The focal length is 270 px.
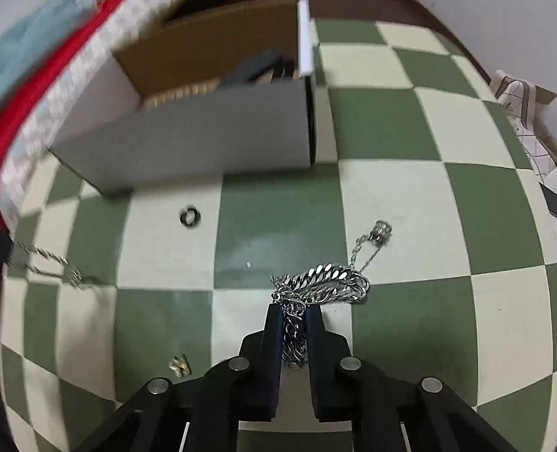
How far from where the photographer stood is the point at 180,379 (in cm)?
12.5

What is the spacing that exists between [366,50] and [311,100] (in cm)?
17.0

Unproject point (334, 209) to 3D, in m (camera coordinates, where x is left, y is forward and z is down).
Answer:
(-0.033, 0.152, -0.010)

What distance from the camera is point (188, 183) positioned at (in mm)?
176

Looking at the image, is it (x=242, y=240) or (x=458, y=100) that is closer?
(x=242, y=240)

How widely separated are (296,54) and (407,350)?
0.239 m

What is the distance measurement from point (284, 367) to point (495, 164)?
8.09 inches

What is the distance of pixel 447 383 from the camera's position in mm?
103

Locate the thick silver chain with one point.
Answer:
(325,281)

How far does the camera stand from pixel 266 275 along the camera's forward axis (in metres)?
0.143

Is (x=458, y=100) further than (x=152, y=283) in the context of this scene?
Yes

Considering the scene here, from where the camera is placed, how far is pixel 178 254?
0.156 meters

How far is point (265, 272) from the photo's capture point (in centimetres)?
14.3

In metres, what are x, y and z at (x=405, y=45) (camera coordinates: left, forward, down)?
(-0.134, 0.217, -0.203)

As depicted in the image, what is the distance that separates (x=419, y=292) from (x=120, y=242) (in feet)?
0.644

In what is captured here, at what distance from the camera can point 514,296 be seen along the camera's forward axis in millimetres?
112

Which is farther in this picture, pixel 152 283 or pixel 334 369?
pixel 152 283

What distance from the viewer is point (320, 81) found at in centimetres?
20.0
